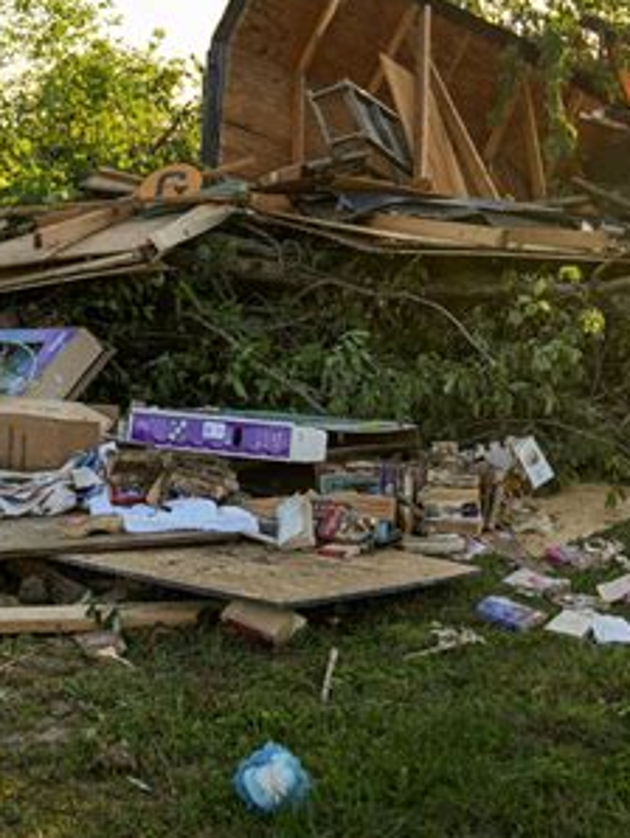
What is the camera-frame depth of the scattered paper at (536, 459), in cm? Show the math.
Edges: (520, 437), (546, 485)
True size across the line of sight ≈ 25.8 cm
Apparent size = sqrt((546 - 520)^2 + (485 - 437)^2) = 55 px
Focal length ≈ 1170 px
Depth = focal length * true size / apparent size = 1170 * 25.8 / 55 = 548.8 cm
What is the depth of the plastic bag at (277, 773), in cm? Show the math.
Edges: (241, 800), (300, 760)
True size across the line of sight ≈ 15.1 cm
Apparent size = sqrt((300 - 241)^2 + (800 - 760)^2) = 71 px
Depth = focal length * true size / apparent size = 1170 * 15.1 / 71 = 248.8 cm
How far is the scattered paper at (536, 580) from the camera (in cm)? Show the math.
Edges: (505, 575), (565, 592)
True size across the line of sight ≈ 22.2 cm
Apparent size = sqrt((565 - 505)^2 + (592 - 575)^2) = 62 px
Depth = focal length * true size / apparent size = 1170 * 22.2 / 62 = 418.9 cm
